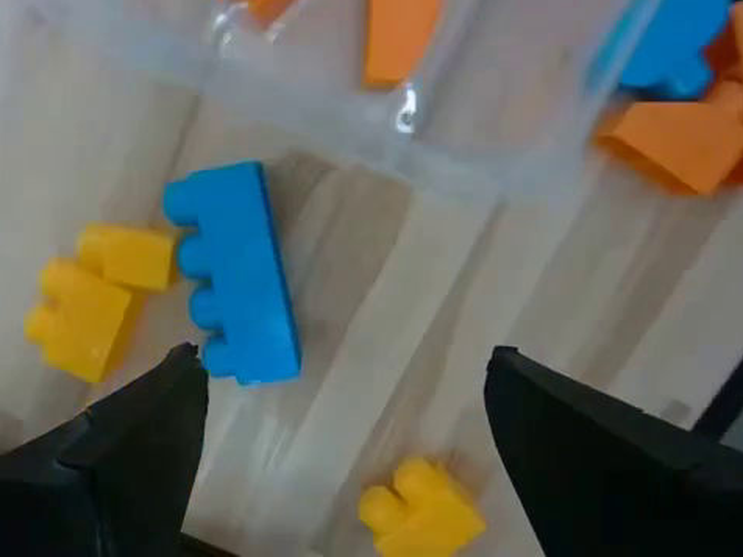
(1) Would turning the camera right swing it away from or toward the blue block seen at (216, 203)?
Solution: away from
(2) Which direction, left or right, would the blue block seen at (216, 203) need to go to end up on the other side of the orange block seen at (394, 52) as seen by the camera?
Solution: right
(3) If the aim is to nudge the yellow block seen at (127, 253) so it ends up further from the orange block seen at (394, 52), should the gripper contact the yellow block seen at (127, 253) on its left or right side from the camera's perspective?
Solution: right
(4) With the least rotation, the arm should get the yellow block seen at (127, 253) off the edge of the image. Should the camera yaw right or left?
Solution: right
